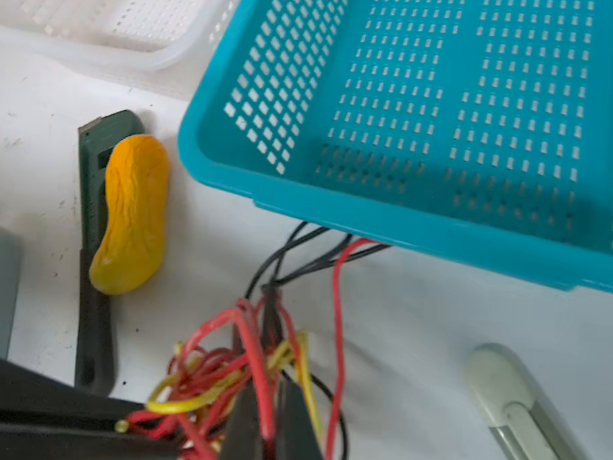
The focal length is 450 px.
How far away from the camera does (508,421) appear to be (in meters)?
0.254

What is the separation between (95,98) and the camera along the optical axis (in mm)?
432

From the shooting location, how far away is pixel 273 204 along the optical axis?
222mm

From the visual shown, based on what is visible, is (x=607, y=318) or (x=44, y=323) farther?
(x=44, y=323)

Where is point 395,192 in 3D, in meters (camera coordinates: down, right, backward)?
(-0.026, 0.061, -0.321)

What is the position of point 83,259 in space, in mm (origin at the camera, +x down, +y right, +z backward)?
(20, -175, -349)

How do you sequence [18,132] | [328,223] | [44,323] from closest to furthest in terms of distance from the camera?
[328,223] → [44,323] → [18,132]

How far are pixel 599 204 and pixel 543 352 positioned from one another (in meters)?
0.089

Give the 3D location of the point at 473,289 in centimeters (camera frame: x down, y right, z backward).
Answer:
(3.0, 9.9, -29.2)

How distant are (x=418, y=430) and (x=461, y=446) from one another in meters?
0.022

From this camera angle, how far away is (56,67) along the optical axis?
0.466 metres

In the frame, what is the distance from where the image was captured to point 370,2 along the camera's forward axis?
0.387 meters

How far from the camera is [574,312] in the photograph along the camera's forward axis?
0.905 ft

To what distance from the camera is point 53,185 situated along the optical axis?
403mm

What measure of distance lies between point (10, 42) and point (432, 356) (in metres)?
0.382

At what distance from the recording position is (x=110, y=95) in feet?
1.408

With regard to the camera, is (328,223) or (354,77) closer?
(328,223)

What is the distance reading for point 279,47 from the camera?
0.308 metres

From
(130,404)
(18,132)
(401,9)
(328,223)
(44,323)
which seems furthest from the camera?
(18,132)

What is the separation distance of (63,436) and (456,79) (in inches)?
12.51

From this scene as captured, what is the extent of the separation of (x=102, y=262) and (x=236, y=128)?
0.130 m

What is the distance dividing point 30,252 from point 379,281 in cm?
29.6

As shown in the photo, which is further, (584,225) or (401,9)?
(401,9)
